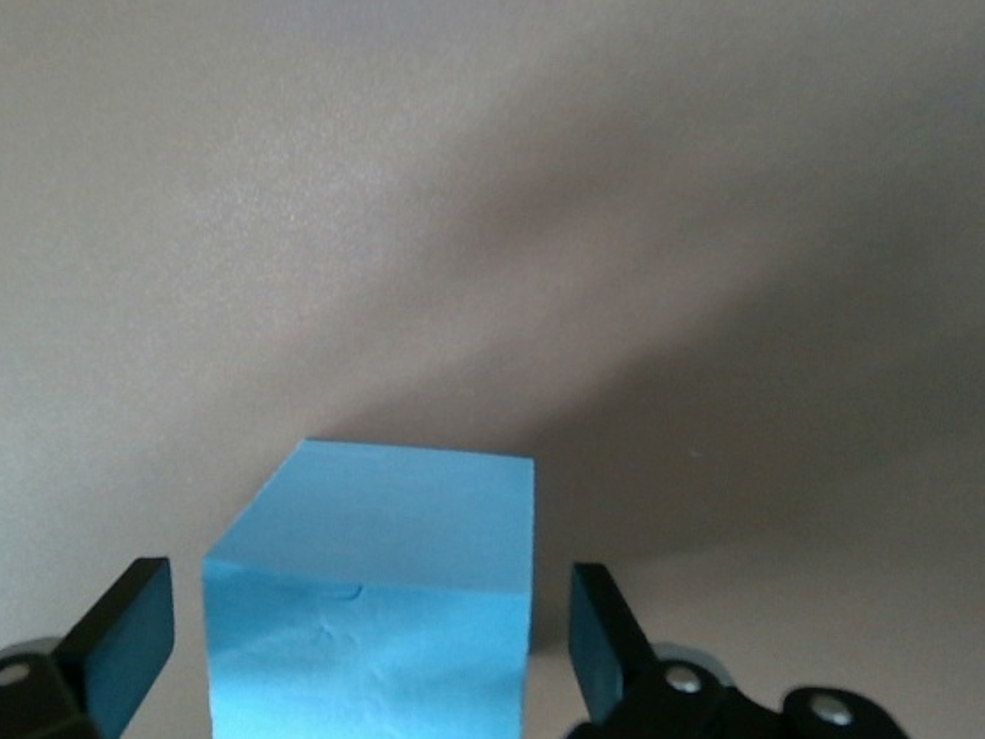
the blue block at (x=369, y=619) z-depth (centimetres): 12.1
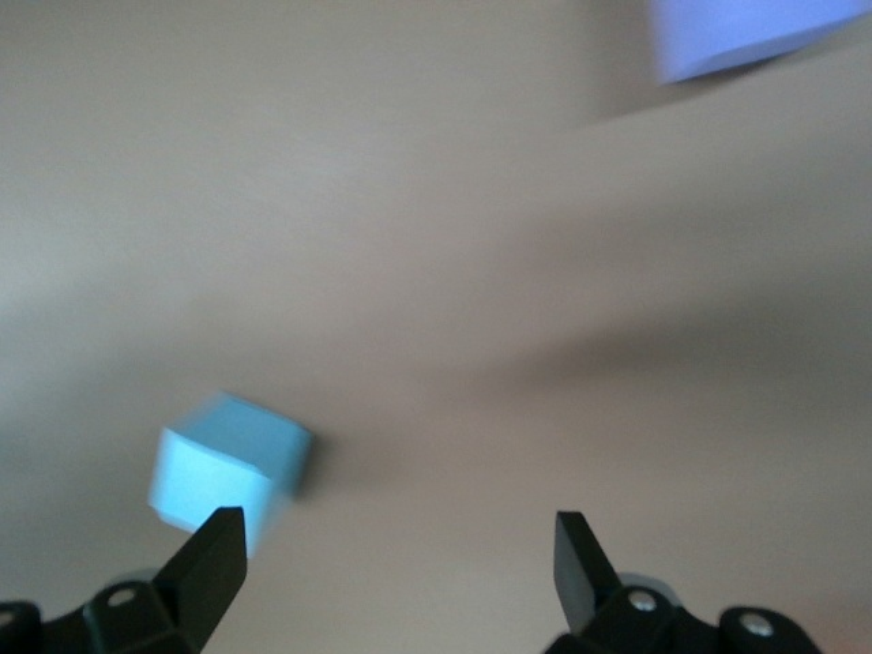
the cube at (x=224, y=478) z-depth (centimetres): 30.0
